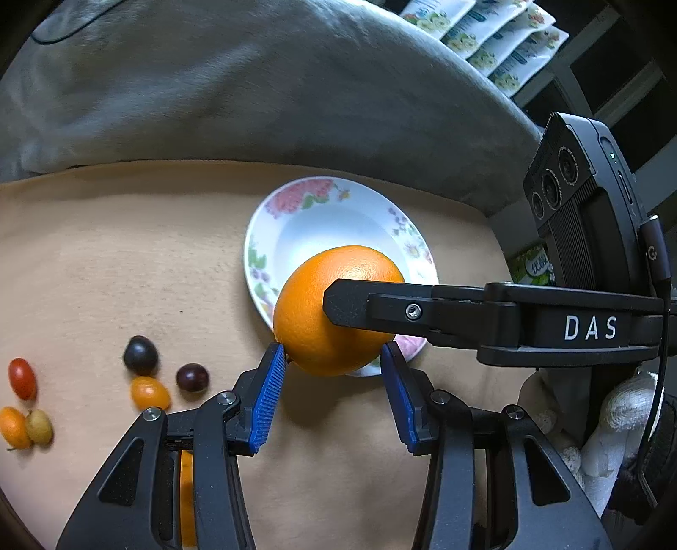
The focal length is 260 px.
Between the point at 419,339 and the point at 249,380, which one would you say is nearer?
the point at 249,380

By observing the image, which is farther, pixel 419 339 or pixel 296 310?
pixel 419 339

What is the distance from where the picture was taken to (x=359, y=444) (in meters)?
0.18

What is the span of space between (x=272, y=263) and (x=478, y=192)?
32.9 centimetres

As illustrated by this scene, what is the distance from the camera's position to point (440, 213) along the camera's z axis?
1.088 feet

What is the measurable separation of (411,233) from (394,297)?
191 mm

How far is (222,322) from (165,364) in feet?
0.18

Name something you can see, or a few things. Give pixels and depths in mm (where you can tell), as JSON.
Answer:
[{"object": "tan cushion", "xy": [127, 254], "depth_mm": 162}, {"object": "tan cloth", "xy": [105, 262]}, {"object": "orange", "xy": [313, 313], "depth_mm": 115}, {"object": "floral plate", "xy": [292, 203], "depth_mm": 218}]

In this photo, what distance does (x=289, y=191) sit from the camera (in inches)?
8.47

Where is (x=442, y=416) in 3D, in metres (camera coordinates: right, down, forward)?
(0.032, 0.040, 0.065)

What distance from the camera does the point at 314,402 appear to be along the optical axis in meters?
0.18

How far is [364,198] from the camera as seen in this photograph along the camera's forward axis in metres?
0.25

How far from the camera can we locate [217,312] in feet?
0.59

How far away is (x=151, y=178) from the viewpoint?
0.19 m

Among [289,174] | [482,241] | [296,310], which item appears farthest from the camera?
[482,241]

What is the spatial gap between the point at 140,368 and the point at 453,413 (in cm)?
17.5

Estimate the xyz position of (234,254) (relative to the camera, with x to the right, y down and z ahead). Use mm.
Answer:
(-81, -22, 203)

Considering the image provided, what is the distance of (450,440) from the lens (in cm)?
5.4
